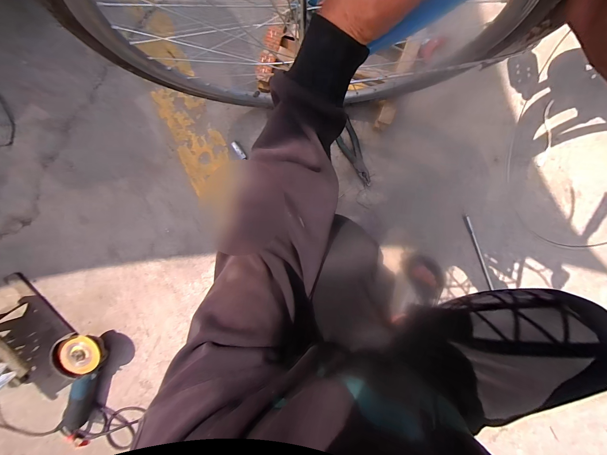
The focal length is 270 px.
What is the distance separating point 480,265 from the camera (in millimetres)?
731

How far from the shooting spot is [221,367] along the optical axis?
0.227m

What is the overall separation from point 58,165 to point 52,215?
0.139 m

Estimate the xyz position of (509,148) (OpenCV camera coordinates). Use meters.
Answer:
(0.522, -0.200, 0.684)

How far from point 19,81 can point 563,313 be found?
1.146 metres

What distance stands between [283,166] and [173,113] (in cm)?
55.1

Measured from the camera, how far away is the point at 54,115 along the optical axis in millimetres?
683

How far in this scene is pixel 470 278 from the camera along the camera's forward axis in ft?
2.420

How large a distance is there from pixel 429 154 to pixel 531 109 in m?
0.258

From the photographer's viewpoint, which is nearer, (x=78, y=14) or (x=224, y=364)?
(x=224, y=364)

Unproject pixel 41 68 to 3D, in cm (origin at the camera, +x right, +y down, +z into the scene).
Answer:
(-65.4, -39.7, 67.4)

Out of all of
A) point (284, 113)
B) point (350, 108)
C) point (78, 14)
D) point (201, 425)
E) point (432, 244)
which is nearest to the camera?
point (201, 425)

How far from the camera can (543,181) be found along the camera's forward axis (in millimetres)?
708

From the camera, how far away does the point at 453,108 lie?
69.2 centimetres

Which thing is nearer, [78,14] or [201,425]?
[201,425]

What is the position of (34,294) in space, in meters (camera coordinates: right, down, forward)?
(-0.740, 0.186, 0.743)

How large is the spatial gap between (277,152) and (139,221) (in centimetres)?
61.4

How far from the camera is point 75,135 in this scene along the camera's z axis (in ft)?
2.217

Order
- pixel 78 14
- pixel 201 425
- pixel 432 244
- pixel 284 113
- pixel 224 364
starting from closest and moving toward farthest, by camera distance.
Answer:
pixel 201 425
pixel 224 364
pixel 284 113
pixel 78 14
pixel 432 244

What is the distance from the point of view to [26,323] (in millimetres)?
754

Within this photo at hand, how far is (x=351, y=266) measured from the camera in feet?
1.232

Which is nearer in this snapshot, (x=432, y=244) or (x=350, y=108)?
(x=350, y=108)

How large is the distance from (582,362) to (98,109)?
102.0cm
